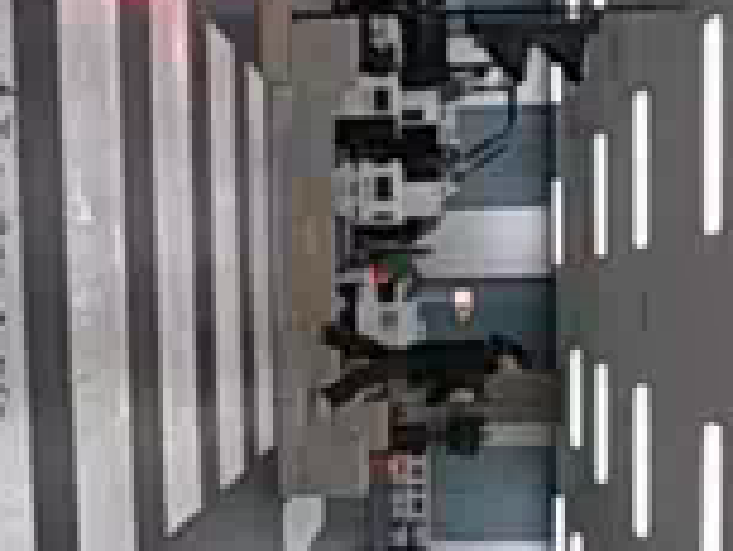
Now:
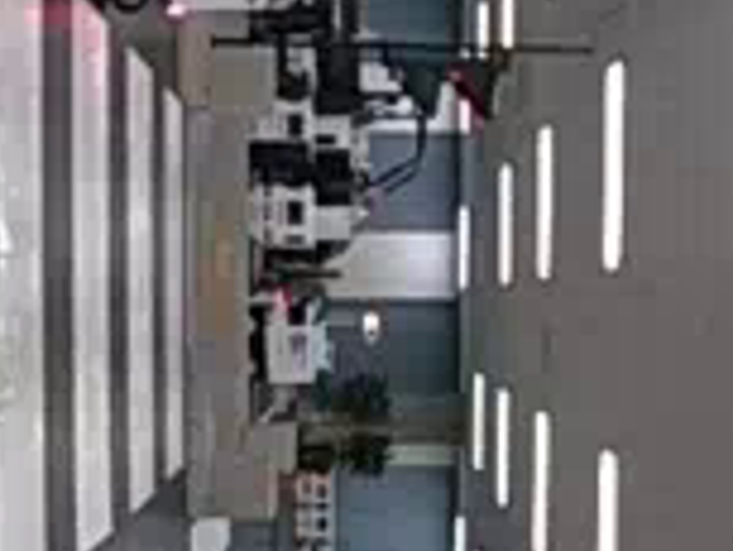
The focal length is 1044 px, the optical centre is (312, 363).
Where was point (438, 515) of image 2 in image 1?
[536, 494]
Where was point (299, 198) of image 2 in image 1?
[387, 174]
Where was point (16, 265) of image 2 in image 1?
[98, 240]
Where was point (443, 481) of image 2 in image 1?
[540, 460]
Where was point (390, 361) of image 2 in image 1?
[483, 339]
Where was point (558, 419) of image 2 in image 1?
[657, 390]
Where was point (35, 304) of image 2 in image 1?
[118, 279]
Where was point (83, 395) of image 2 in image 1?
[169, 372]
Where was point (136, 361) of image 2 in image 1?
[223, 338]
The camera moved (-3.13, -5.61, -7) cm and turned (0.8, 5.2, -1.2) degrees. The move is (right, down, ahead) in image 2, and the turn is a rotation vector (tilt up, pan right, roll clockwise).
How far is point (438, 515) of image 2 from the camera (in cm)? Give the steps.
Match in image 1: (536, 494)
Lens distortion: small
With the camera's turn undone = (536, 494) rotated by (-0.8, -5.2, 1.2) degrees = (436, 510)
Parallax in y = 510 - 515 = -5 px, too small to triangulate
Depth ≈ 1337.1 cm
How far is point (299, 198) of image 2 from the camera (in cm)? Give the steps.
Match in image 1: (387, 174)
Lens distortion: small
With the camera's turn undone = (387, 174) rotated by (-0.8, -5.2, 1.2) degrees = (296, 190)
Parallax in y = 190 - 198 = -8 px, too small to triangulate
Depth ≈ 909.4 cm
